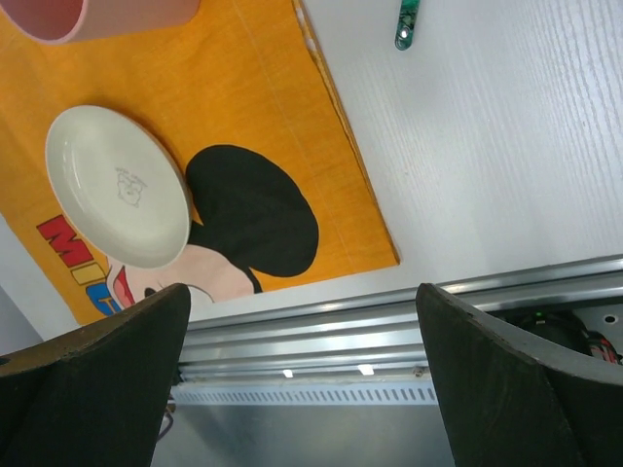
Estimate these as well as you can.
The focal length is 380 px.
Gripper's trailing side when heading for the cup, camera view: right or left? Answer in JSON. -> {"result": "right"}
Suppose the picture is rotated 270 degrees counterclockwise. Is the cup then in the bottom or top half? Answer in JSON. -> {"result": "top"}
